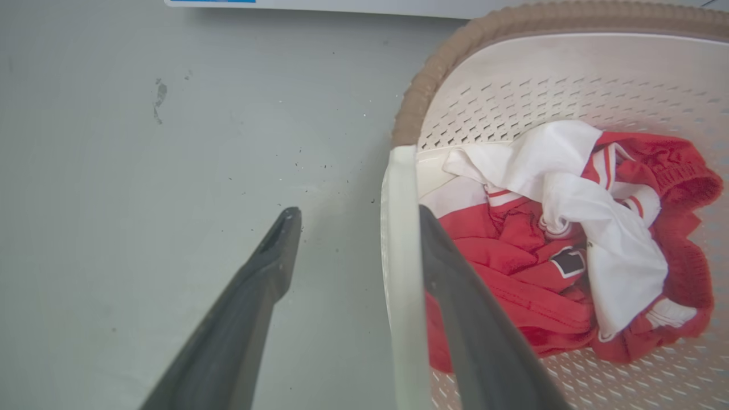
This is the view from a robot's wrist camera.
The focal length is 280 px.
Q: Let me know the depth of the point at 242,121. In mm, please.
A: 279mm
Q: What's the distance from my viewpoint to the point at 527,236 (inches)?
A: 9.2in
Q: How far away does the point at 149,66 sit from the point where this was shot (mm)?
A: 282mm
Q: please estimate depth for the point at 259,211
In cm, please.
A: 27.3cm
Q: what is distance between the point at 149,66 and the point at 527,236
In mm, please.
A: 401mm
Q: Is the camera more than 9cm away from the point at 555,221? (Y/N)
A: Y
